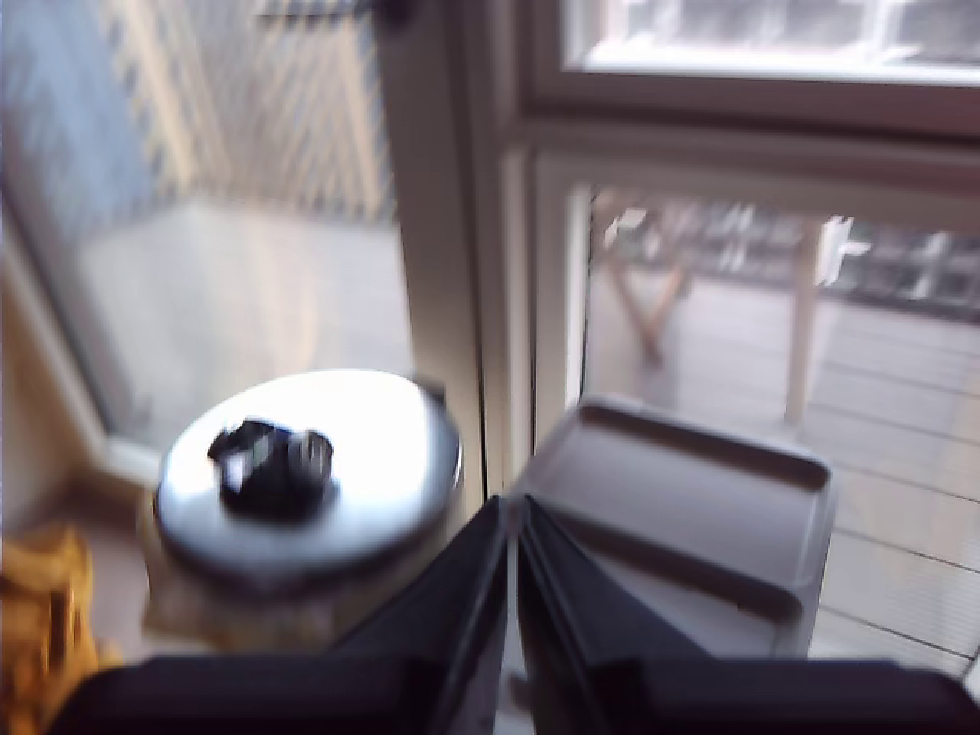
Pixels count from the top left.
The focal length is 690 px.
measured distance the lid seen at column 383, row 444 to the can seen at column 274, row 461 (inches): 4.7
the can seen at column 274, row 461 breadth (inches): 4.6
the lid seen at column 383, row 444 distance from lens (inches): 28.3
